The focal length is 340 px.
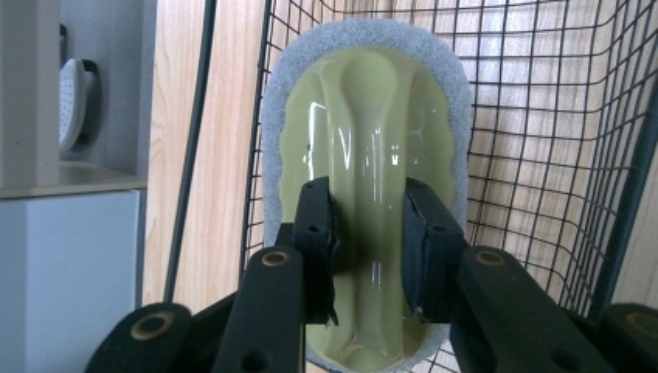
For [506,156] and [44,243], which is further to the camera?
[44,243]

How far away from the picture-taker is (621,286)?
0.522ft

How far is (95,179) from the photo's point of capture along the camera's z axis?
1.285 meters

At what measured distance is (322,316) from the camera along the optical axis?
0.264ft

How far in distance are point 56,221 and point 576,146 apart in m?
1.365

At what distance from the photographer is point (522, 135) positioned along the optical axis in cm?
17.4

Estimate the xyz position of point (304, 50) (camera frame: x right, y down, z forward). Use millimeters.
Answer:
(-9, -48, 118)

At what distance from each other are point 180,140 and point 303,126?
0.828ft

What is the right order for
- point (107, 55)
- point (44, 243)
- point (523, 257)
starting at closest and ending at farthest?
point (523, 257) → point (44, 243) → point (107, 55)

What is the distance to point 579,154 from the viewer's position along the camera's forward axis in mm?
161

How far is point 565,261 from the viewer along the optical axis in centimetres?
17.0

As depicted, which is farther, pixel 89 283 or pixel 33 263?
pixel 89 283

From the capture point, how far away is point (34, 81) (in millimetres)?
992

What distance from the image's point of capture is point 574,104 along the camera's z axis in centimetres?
16.1

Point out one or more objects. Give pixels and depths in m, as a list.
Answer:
- glossy olive-green scrubber (373, 193): 0.090 m

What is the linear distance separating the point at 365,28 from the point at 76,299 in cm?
145.9

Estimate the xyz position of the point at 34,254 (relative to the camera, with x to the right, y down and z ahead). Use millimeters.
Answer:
(-922, 211, 1046)

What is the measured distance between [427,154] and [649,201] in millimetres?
128
